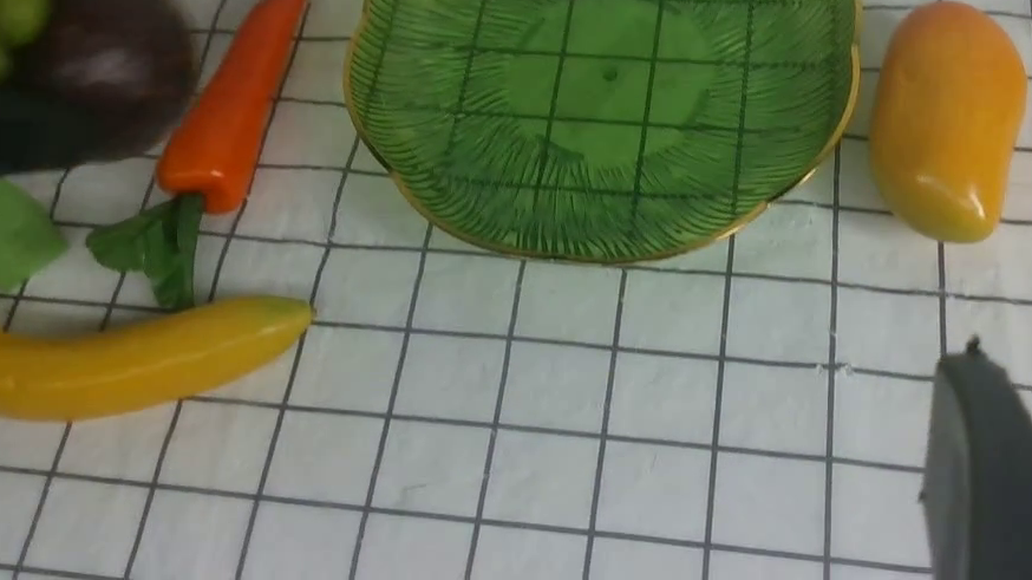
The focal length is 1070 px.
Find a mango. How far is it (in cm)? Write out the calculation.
Position in the image: (948, 103)
Edges: (921, 233), (971, 6)
Size in pixels = √((971 − 921)² + (233 − 6)²) = 232 px
True size ≈ 10.8 cm
Depth = focal length × true size / size in pixels = 1070 × 10.8 / 232 = 49.8 cm
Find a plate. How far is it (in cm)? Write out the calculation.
Position in the image: (601, 76)
Edges: (349, 47), (858, 60)
Size in pixels = √((858 − 349)² + (60 − 47)²) = 509 px
True size ≈ 24.6 cm
Depth = focal length × true size / size in pixels = 1070 × 24.6 / 509 = 51.7 cm
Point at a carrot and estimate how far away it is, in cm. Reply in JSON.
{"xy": [208, 162], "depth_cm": 50.2}
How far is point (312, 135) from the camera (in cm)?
54.5
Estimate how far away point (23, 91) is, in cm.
28.2
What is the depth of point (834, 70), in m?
0.512
